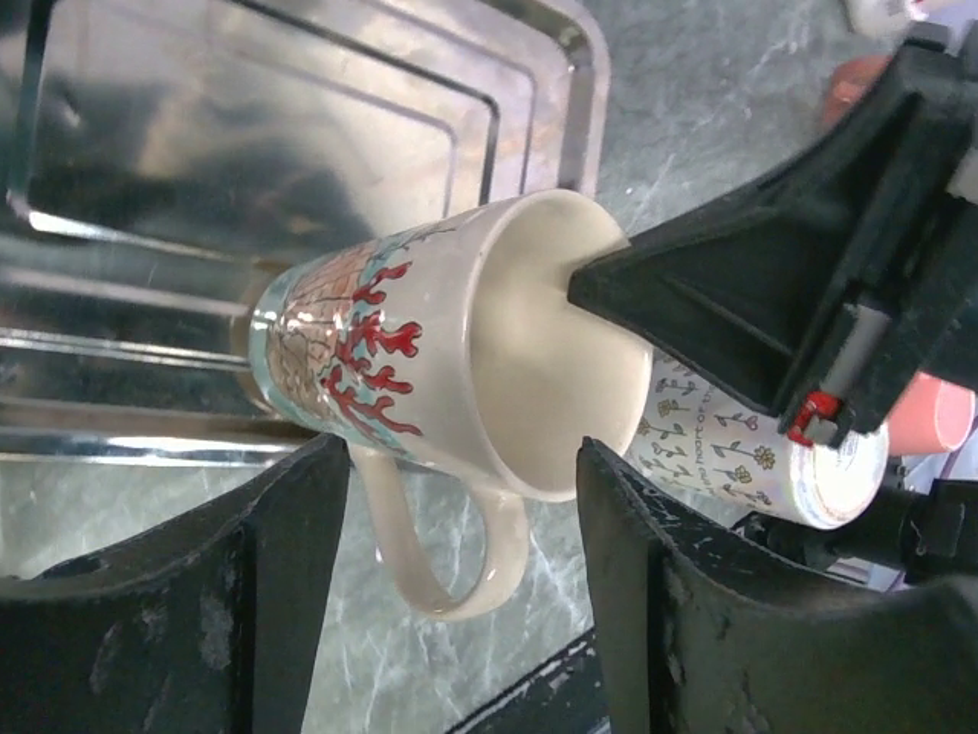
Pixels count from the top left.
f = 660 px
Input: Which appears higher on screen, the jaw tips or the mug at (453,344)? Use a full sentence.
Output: In the shot, the mug at (453,344) appears higher than the jaw tips.
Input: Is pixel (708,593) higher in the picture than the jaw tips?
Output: No.
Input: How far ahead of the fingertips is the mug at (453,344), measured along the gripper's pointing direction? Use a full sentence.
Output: In the pointing direction, the distance still to close between the jaws and the mug at (453,344) is 29mm.
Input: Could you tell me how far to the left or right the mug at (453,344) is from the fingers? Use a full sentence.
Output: The lateral shift required before the jaws line up with the mug at (453,344) is 3mm left.
